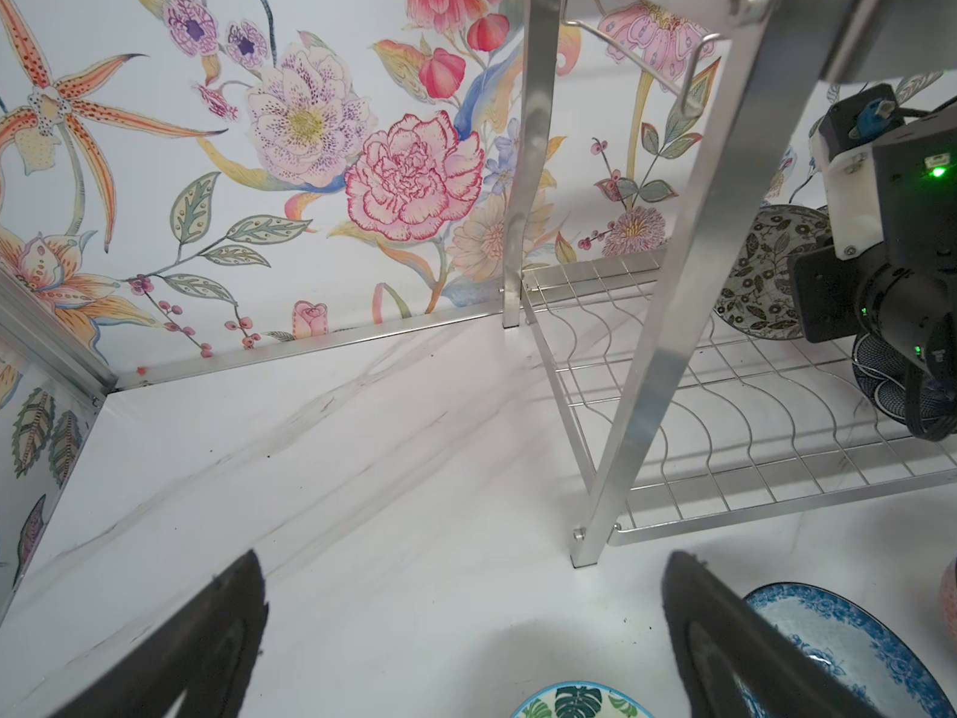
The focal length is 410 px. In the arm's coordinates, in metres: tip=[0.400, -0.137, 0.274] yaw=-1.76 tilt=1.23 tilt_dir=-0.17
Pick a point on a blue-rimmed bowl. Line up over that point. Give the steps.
Blue-rimmed bowl: pixel (846, 641)
Going straight down, the gripper lands at: (487, 700)
Error right in the picture ≈ 0.237 m
Error up in the picture ≈ 0.021 m
Picture right, in the arm's axes = (cos(yaw), sin(yaw)) = (cos(-1.76), sin(-1.76)) = (-0.188, -0.982)
Picture up, in the arm's axes = (-sin(yaw), cos(yaw)) = (0.982, -0.188)
Move = error right × picture right + error up × picture up = 0.237 × (-0.188, -0.982) + 0.021 × (0.982, -0.188) = (-0.024, -0.237) m
Target = tip + move = (0.400, -0.137) + (-0.024, -0.237) = (0.376, -0.374) m
Length of the move = √((-0.024)² + (-0.237)²) = 0.238 m
Lined up before moving (within 0.02 m)? 0.238 ≥ 0.02, so no
